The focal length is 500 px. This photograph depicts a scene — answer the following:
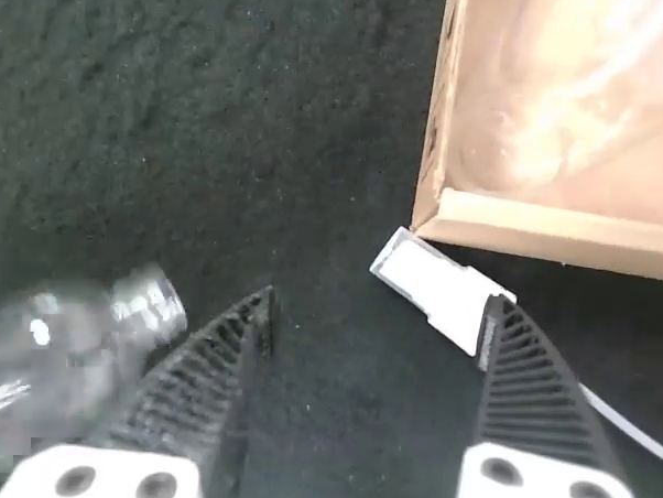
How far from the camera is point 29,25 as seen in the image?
0.181 m

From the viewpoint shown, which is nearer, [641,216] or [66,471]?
[66,471]

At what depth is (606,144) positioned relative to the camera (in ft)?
0.540

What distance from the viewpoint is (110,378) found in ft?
0.548

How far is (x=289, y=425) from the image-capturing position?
6.51 inches

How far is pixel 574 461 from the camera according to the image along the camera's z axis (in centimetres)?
8.0

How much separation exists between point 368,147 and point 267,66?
0.150ft

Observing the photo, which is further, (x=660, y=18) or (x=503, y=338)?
(x=660, y=18)

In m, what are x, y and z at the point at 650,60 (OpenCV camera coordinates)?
(0.105, -0.062, 0.165)

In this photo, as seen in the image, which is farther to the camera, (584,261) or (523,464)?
(584,261)

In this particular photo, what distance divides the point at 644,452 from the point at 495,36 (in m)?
0.144

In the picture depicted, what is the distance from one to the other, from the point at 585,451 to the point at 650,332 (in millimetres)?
104

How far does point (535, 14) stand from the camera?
168 millimetres

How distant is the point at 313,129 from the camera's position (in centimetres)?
17.1

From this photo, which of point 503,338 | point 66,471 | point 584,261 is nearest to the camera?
point 66,471

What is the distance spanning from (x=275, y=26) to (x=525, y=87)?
88mm

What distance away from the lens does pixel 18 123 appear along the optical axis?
17.9cm

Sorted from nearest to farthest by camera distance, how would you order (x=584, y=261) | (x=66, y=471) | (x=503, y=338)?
(x=66, y=471) → (x=503, y=338) → (x=584, y=261)

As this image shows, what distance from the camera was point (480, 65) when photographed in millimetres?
168

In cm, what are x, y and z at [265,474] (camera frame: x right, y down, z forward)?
(-2.1, 7.3, 16.5)

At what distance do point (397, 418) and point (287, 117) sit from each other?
0.351 ft

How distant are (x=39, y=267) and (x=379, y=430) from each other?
130mm

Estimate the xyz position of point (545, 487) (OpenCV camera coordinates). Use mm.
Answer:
(31, 34, 73)
